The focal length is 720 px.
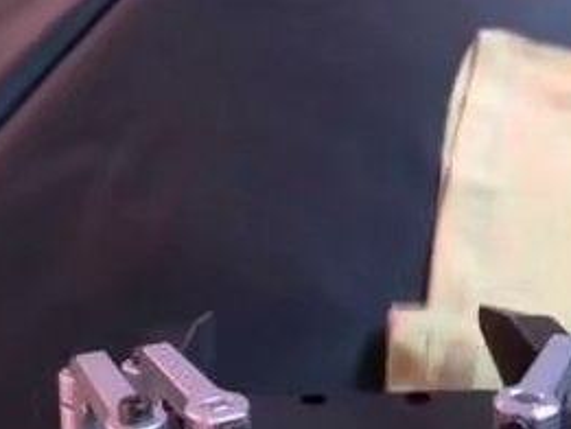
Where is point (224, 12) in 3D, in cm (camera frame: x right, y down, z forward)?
(-4.1, -13.7, 48.1)

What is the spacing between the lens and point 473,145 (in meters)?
0.384

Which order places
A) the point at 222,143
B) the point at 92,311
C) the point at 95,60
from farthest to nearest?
the point at 95,60, the point at 222,143, the point at 92,311

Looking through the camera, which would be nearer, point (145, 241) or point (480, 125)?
point (145, 241)

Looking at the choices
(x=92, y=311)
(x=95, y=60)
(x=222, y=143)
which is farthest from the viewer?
(x=95, y=60)

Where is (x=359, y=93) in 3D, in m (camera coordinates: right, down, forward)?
(0.044, -0.072, 0.419)

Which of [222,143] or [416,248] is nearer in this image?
[416,248]

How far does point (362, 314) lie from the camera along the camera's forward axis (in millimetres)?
307

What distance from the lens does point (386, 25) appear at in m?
0.475

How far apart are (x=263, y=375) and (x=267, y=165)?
0.124 metres

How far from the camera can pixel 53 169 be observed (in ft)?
1.195

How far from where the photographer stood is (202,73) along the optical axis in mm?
429

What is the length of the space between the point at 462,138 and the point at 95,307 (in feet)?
0.686

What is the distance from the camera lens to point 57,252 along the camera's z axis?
0.326 meters

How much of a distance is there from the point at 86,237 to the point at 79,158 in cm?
5.7

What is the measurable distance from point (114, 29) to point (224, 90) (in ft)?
0.325

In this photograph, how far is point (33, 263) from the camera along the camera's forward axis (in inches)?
12.66

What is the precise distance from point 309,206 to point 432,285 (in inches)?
2.88

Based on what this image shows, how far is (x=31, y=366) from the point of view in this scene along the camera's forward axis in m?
0.285

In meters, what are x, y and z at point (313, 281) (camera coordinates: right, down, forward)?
(0.013, 0.029, 0.319)

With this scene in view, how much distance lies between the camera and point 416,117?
405 millimetres

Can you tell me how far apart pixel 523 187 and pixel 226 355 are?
0.175 meters

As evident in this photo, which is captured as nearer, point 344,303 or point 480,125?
point 344,303
